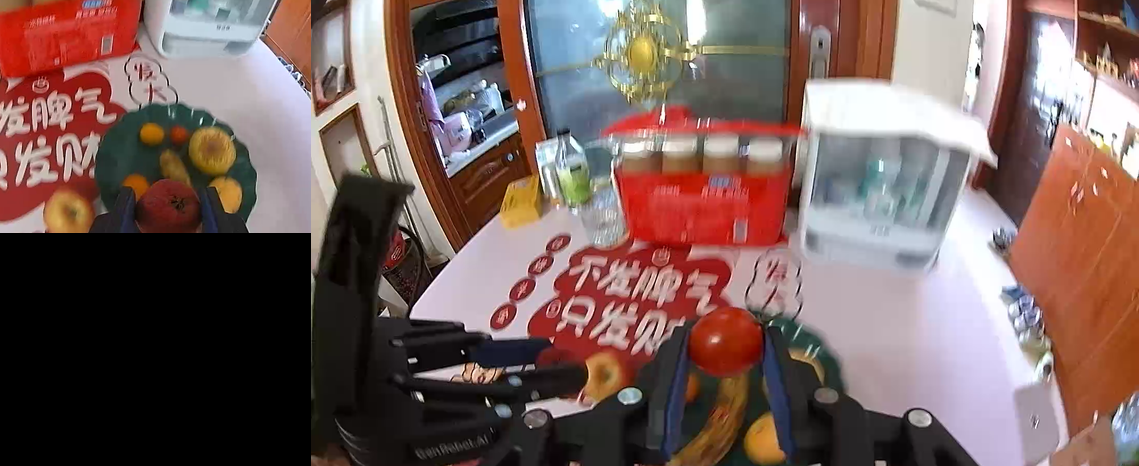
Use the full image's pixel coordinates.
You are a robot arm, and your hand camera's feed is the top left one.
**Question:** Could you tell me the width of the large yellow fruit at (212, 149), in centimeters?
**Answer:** 7.3 cm

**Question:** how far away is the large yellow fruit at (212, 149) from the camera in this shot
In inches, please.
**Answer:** 13.6 in

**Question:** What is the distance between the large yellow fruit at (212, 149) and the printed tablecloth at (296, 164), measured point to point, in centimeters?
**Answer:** 21.5 cm

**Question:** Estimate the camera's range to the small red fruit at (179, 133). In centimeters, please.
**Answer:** 38.7 cm

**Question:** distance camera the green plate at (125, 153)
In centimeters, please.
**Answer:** 36.2 cm

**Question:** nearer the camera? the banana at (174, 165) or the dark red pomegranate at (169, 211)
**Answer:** the dark red pomegranate

